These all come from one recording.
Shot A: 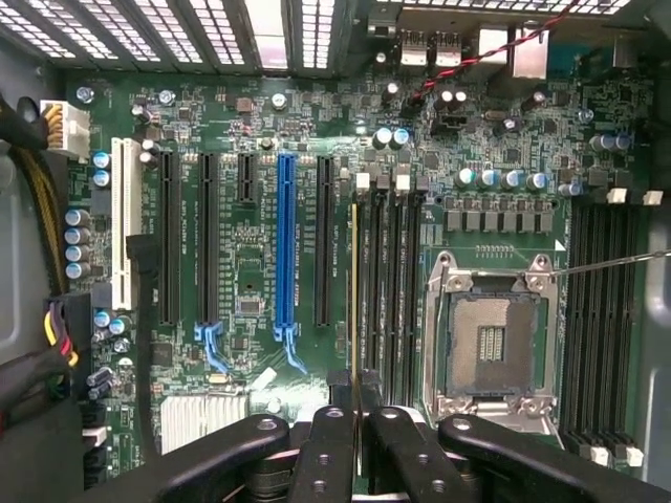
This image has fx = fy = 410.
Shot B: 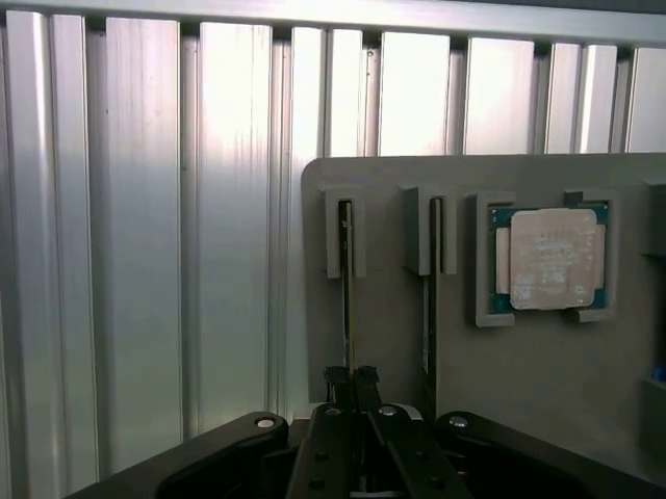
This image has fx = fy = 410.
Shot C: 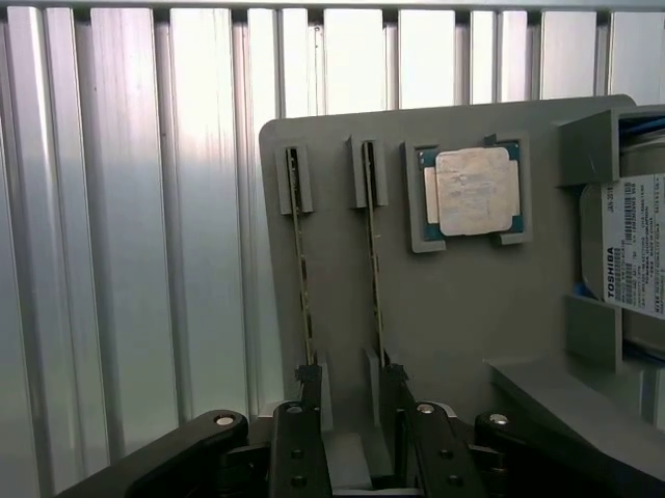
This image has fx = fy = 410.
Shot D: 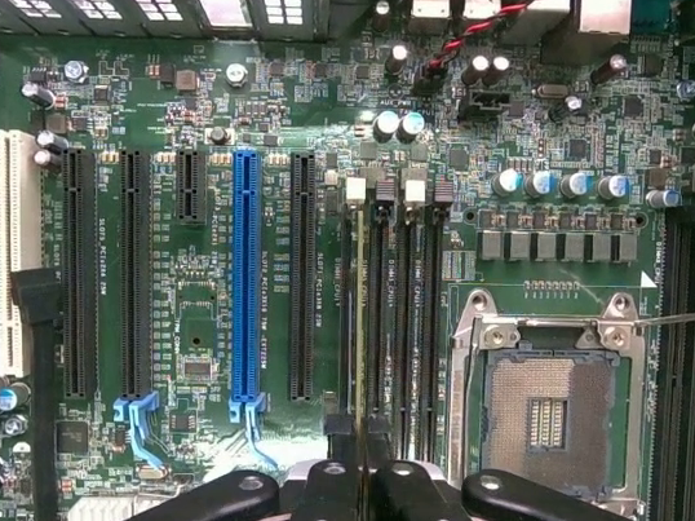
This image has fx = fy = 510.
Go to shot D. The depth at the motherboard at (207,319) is 19 cm.
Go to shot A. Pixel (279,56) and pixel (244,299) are 12 cm apart.
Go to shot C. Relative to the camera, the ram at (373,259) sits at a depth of 21 cm.
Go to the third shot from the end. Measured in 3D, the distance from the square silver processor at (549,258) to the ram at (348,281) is 9 cm.
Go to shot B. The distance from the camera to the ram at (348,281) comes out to 16 cm.
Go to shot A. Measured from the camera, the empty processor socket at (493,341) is 23 cm away.
